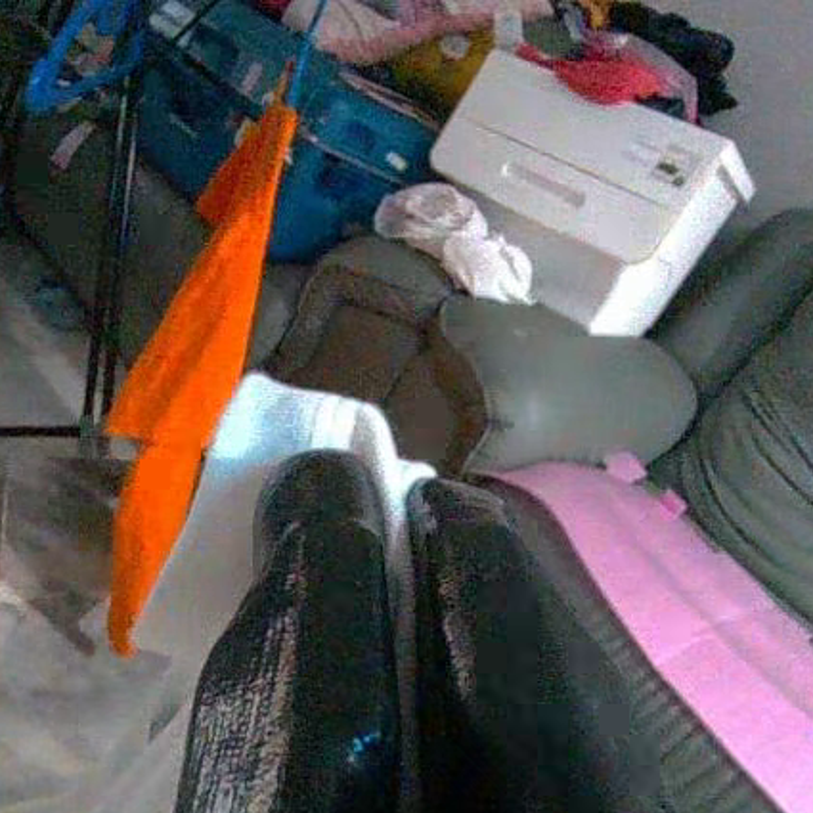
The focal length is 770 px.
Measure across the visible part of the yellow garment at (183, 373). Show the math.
True span ≈ 49.6 cm
Opposite edges: (113, 557), (286, 107)
Span in the image = √((286 - 113)² + (557 - 107)²) = 482 px
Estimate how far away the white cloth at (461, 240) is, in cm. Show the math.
True span ≈ 22.0 cm
Opposite edges: (392, 195), (530, 285)
Span in the image = √((530 - 392)² + (285 - 195)²) = 165 px
Depth = focal length × true span / span in the image = 770 × 22.0 / 165 = 102.7 cm
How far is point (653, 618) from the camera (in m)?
0.780
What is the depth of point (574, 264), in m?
1.006
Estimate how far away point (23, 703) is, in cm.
83.2
